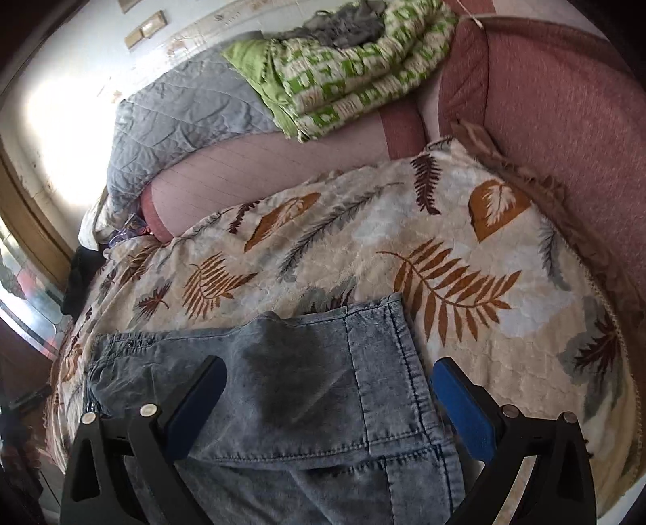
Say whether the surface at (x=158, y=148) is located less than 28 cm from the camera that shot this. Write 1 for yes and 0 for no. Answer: 0
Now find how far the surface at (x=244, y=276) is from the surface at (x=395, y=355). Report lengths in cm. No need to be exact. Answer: 26 cm
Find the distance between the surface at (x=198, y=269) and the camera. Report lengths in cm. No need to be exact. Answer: 44 cm
